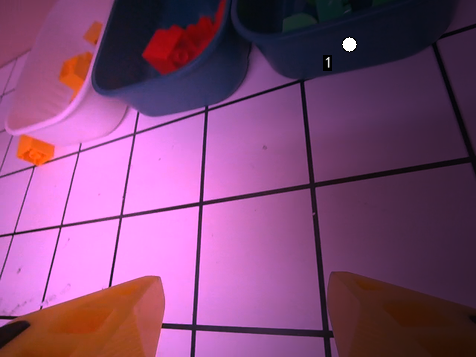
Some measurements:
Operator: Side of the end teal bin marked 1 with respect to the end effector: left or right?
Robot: The end teal bin marked 1? right.
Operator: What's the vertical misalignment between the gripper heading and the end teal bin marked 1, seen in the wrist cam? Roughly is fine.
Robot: 0.07 meters up in the tool frame.
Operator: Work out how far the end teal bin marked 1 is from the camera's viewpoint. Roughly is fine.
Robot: Approximately 0.20 meters.
